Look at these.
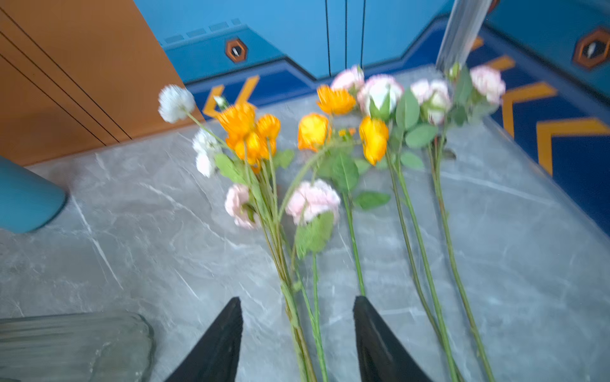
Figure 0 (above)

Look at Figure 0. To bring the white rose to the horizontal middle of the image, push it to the left.
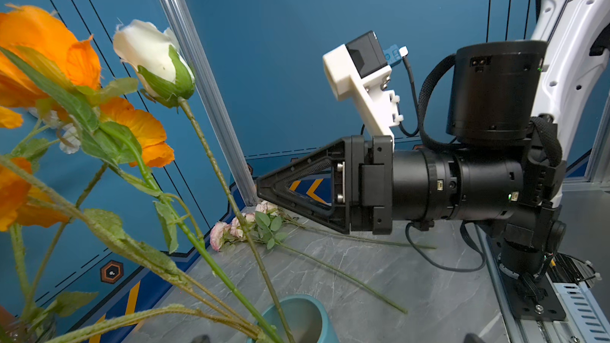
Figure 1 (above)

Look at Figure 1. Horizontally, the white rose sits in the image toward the left.
